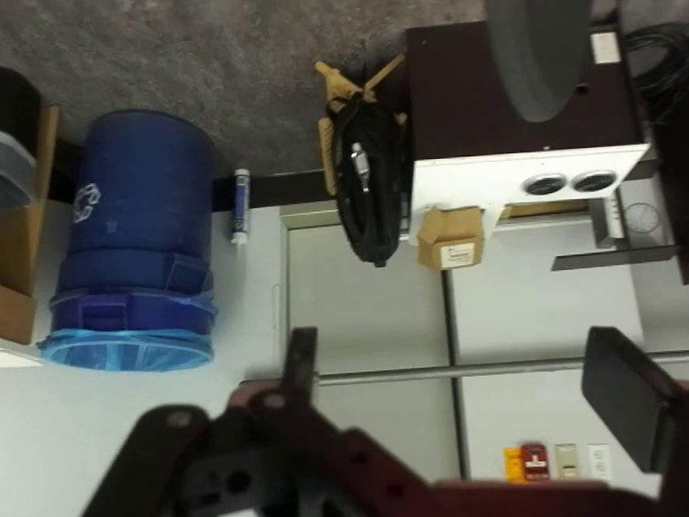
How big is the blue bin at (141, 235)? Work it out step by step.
Physical size ≈ 103.0 cm
Edge pixels: (124, 370), (143, 109)
Apparent size = √((143 - 124)² + (370 - 109)²) = 262 px
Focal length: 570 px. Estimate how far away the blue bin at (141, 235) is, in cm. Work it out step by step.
Distance = focal length · physical size / apparent size = 570 · 103.0 / 262 = 224.1 cm
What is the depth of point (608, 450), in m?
2.13
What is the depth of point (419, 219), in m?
2.01
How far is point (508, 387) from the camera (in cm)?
226.5
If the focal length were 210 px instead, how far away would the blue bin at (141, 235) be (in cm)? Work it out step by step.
Distance = focal length · physical size / apparent size = 210 · 103.0 / 262 = 82.6 cm
